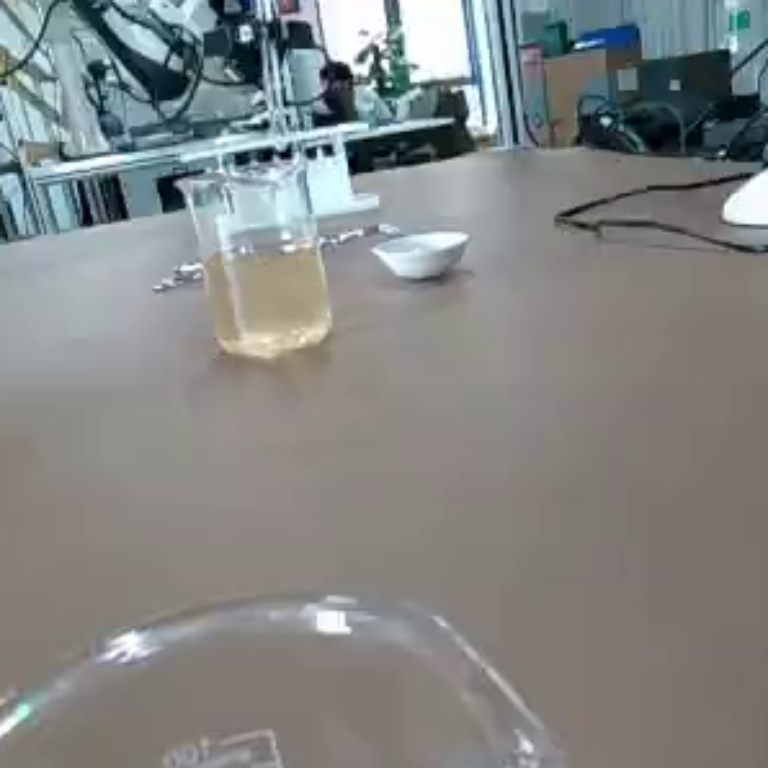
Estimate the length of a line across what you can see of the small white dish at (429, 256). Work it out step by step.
Real span ≈ 6.0 cm
Edges: (377, 256), (462, 256)
Apparent span = 462 − 377 = 85 px
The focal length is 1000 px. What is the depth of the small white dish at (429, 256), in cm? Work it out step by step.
Depth = focal length × real span / apparent span = 1000 × 6.0 / 85 = 70.6 cm
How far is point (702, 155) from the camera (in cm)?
123.2
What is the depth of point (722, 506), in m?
0.303
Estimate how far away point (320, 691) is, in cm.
12.9
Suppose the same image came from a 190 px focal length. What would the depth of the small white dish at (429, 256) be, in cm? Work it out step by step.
Depth = focal length × real span / apparent span = 190 × 6.0 / 85 = 13.4 cm
